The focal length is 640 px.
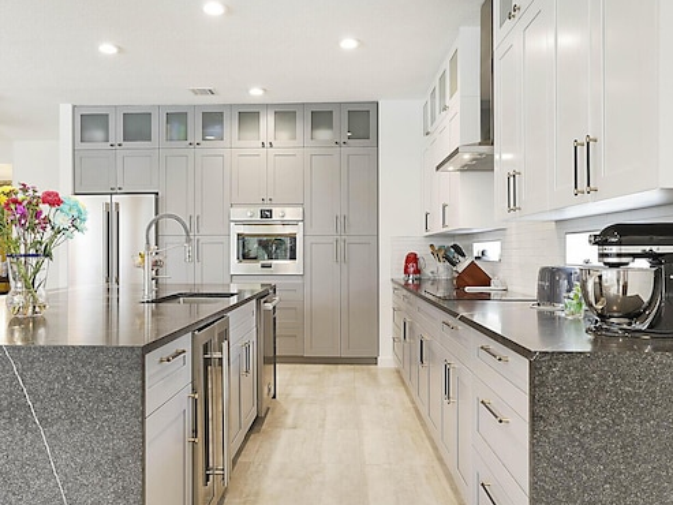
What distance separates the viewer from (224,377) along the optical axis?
2.65 m

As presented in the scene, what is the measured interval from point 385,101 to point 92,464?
5.14 metres

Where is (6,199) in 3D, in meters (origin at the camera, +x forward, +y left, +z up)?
(2.27, 1.19, 0.19)

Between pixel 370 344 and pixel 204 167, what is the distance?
2423 mm

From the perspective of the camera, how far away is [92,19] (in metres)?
3.99

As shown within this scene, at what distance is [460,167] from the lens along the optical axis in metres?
4.45

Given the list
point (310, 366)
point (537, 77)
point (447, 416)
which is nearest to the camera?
point (537, 77)

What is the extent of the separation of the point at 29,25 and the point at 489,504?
3.93 m

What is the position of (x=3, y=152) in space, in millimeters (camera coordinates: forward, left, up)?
(7972, 4214, 1269)

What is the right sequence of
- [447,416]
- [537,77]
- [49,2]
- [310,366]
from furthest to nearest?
[310,366]
[49,2]
[447,416]
[537,77]

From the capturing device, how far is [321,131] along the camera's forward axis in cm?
632

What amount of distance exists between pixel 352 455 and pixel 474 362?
136 centimetres

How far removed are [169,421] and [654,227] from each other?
1.59m

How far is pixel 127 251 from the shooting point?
6.19m

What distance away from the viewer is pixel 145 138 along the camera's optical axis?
251 inches

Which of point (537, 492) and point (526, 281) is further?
point (526, 281)

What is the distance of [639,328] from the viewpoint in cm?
192

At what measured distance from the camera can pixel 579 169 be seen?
2090mm

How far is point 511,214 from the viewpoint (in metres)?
2.91

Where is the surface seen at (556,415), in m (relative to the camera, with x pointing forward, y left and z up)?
(1.61, -0.55, -0.41)

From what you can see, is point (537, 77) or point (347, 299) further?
point (347, 299)

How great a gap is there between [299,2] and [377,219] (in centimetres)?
286

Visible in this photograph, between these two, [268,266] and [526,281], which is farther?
[268,266]
